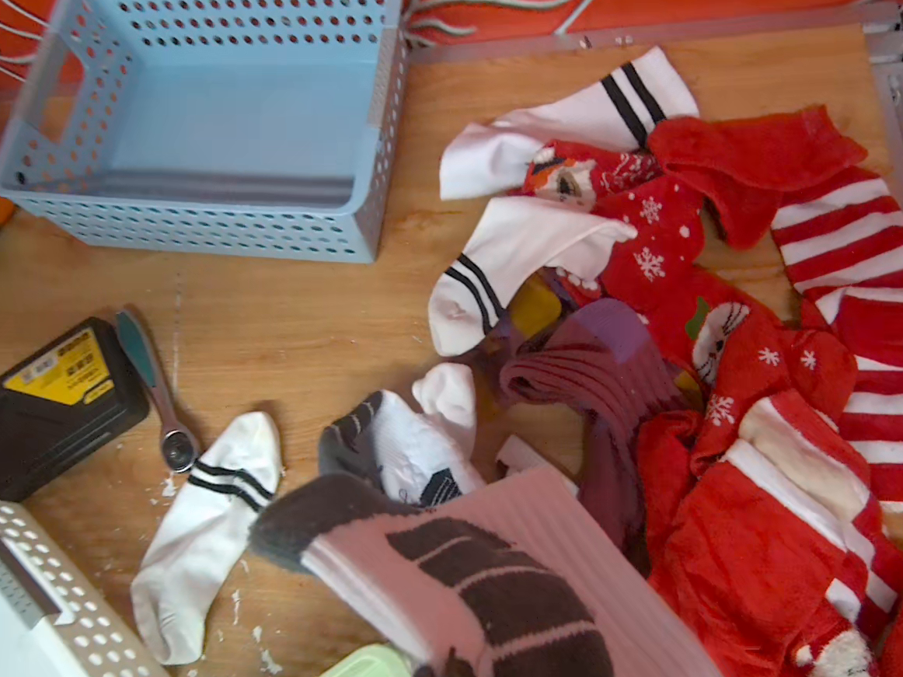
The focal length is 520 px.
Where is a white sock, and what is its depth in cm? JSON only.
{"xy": [484, 162], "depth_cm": 38.8}
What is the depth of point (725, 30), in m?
0.451
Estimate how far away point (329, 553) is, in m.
0.113
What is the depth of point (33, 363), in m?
0.418
